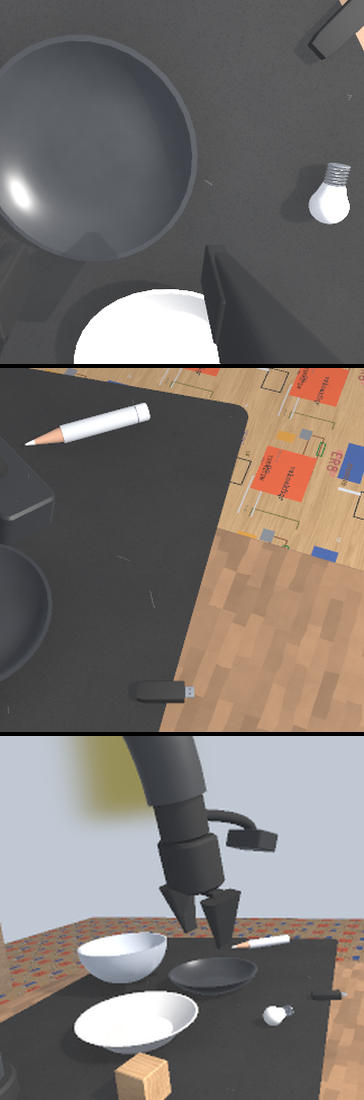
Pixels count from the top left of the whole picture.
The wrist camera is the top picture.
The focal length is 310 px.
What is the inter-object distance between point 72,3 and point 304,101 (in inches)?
5.80

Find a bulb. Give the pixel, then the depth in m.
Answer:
[332, 195], 0.181 m

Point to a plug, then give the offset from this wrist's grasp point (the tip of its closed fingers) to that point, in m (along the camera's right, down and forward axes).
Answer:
(343, 27), offset (0.109, -0.113, 0.049)

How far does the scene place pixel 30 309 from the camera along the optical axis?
226mm

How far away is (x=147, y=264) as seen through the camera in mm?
214

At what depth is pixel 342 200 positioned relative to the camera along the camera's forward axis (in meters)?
0.181

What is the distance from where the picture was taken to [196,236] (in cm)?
20.8

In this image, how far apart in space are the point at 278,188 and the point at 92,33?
14.8 centimetres

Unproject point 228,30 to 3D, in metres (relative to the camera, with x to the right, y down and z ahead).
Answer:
(0.025, -0.086, 0.176)

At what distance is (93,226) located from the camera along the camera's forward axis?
19.7cm

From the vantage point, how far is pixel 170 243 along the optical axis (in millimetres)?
210

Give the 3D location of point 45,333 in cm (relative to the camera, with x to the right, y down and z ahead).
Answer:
(-10.8, 11.9, 23.2)

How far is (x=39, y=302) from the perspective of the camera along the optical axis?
225mm

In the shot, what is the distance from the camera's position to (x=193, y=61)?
180 mm

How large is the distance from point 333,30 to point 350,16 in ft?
0.033

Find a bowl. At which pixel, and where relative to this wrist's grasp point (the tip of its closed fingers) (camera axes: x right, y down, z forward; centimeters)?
[86,147], offset (-3.6, -5.4, 7.2)
